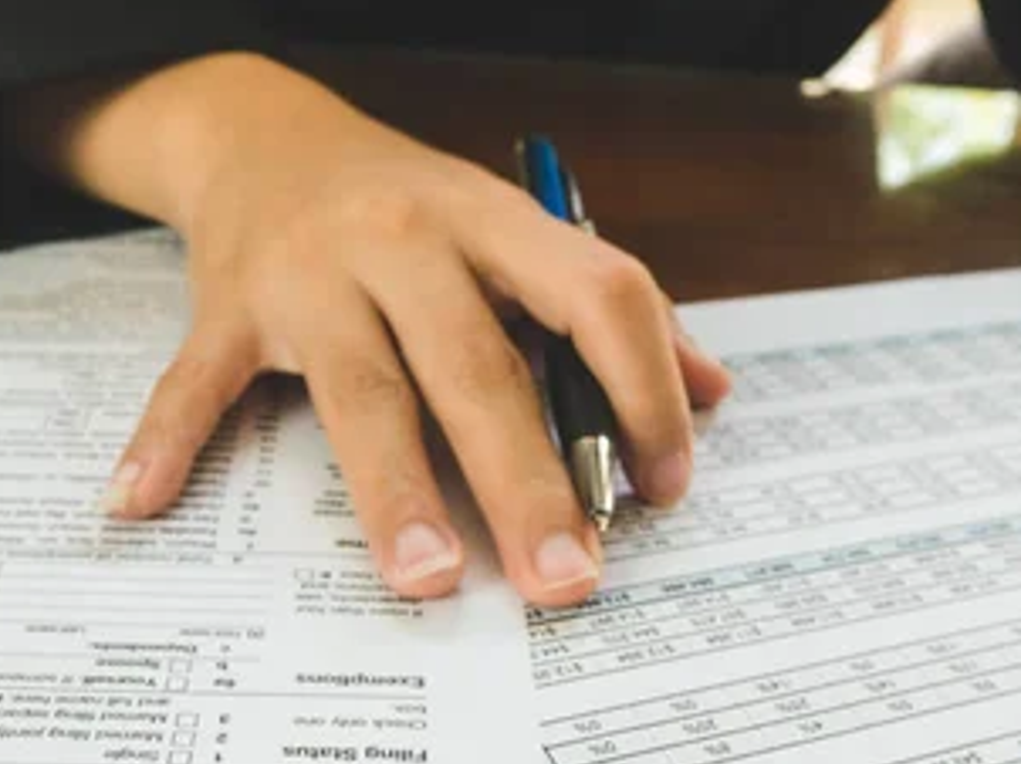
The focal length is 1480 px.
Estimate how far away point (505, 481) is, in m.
0.363
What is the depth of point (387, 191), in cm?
43.1
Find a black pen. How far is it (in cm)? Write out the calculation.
Pixel: (562, 360)
Endpoints: (539, 136), (603, 539)
Size in the image = √((603 − 539)² + (539 − 136)²) = 408 px
Real size ≈ 10.5 cm
Depth = focal length × real size ÷ size in the image = 1480 × 10.5 ÷ 408 = 38.1 cm
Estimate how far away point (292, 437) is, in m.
0.410
